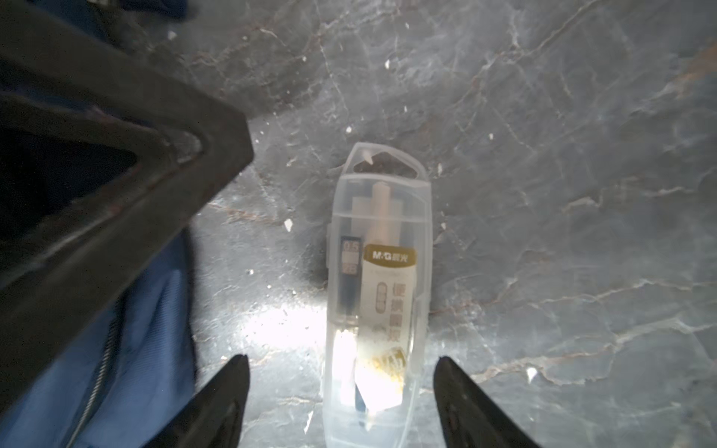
From the end effector fingertips to the student bag at (148, 329) it is 10 cm.
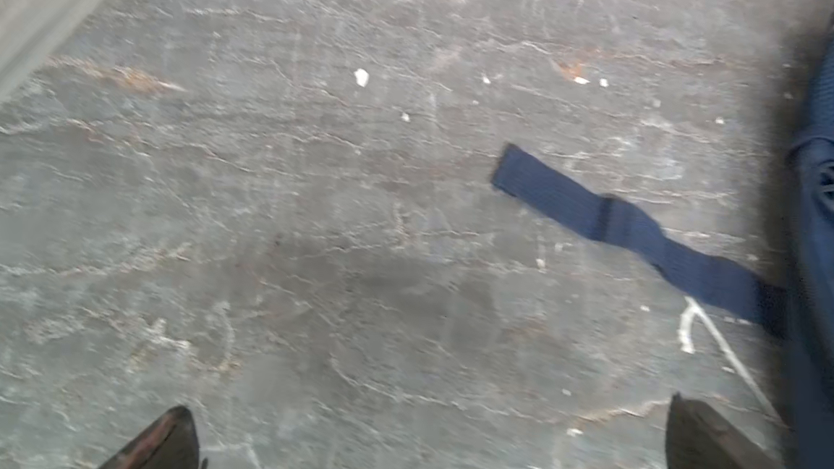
From the end effector fingertips to the navy strap at (631, 235) it is 18 cm.
